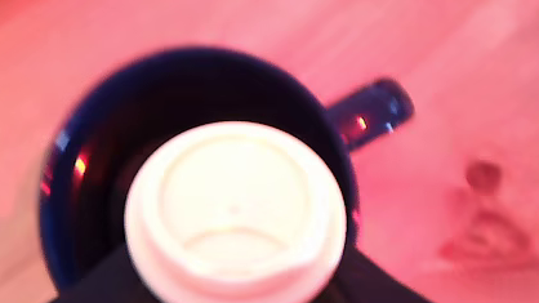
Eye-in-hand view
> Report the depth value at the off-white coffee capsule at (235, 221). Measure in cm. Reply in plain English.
Looking through the camera, the off-white coffee capsule at (235, 221) is about 9 cm away.
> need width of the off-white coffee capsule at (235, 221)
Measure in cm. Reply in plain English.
A grasp on the off-white coffee capsule at (235, 221) requires a jaw opening of about 3 cm.
